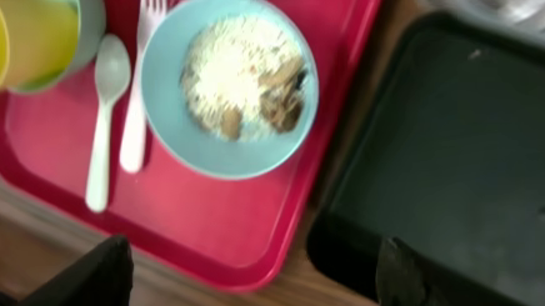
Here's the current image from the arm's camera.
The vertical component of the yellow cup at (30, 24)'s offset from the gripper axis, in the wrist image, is 1 centimeter up.
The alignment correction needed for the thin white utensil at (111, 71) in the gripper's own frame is 11 centimeters left and 4 centimeters down.
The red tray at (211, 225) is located 25 centimeters from the end effector's fingertips.
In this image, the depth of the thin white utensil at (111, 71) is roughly 32 centimeters.
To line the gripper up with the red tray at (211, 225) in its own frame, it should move 4 centimeters left and 16 centimeters down.
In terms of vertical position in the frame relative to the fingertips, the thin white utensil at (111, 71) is further up.
